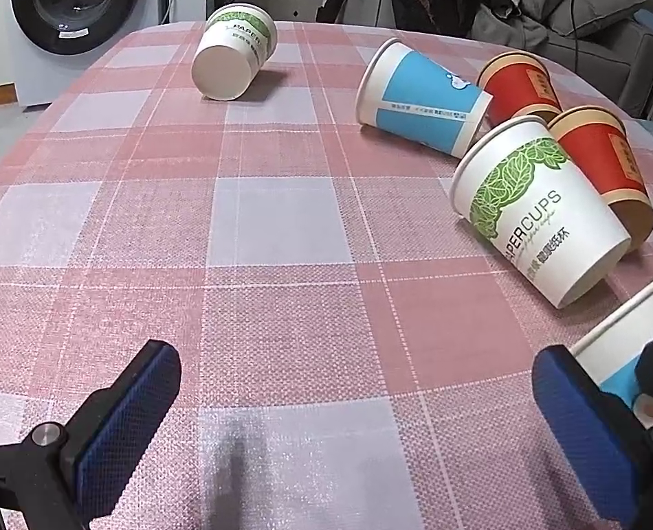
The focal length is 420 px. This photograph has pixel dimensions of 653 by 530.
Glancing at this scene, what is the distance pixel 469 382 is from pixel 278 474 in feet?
0.316

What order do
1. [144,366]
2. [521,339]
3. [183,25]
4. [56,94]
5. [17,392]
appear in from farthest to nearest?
[56,94]
[183,25]
[521,339]
[17,392]
[144,366]

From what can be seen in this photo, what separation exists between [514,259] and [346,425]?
0.132 m

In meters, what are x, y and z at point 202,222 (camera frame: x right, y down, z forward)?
(-0.075, -0.025, 0.247)

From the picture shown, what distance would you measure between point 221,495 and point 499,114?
0.355 metres

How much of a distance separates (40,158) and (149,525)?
0.292m

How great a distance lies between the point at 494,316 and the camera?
0.215 m

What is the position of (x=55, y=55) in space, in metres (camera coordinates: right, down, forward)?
(-1.191, -0.855, 1.370)

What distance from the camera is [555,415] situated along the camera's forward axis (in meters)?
0.097

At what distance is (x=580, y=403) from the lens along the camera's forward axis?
0.272ft

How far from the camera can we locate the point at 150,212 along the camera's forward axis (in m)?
0.248

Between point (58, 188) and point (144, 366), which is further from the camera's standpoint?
point (58, 188)

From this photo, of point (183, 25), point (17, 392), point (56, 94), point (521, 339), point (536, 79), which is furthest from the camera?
point (56, 94)

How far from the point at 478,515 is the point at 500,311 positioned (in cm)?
11.5

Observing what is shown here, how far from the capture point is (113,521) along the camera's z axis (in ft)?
0.403

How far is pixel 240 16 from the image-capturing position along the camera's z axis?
0.365 meters

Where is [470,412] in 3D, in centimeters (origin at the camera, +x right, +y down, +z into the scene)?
(6.3, 6.7, 17.3)

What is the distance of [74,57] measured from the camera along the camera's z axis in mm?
1389

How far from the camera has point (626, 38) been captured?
5.183 ft

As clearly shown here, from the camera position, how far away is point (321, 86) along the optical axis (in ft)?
1.362

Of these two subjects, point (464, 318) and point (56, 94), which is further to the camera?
point (56, 94)

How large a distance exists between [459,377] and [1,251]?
0.895 feet

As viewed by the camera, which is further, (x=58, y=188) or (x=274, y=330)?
(x=58, y=188)
